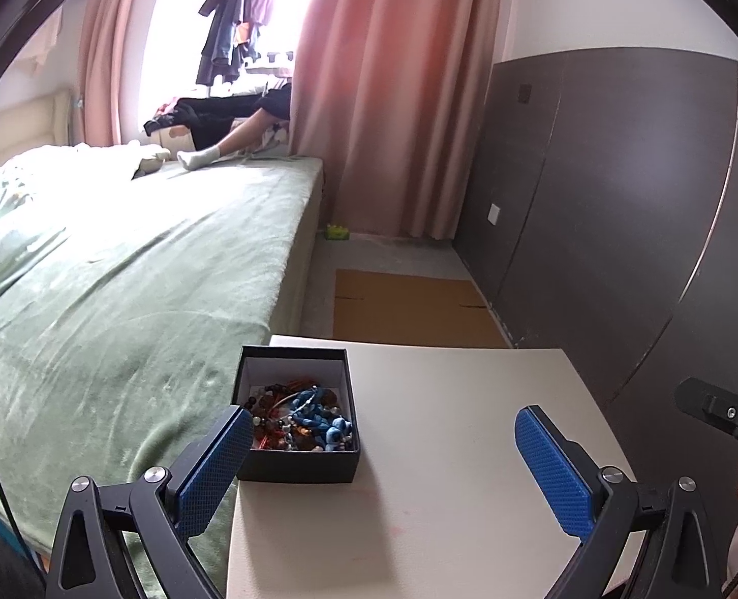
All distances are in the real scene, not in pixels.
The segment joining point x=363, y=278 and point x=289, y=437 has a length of 120.9 cm.
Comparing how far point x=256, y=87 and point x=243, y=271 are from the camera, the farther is point x=256, y=87.
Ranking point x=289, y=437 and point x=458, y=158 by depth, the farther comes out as point x=458, y=158.
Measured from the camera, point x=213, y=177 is 107.0 cm away.
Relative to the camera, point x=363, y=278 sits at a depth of 142.6 cm.
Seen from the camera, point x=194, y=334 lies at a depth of 36.6 cm.
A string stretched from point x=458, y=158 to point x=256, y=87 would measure 132.7 cm.
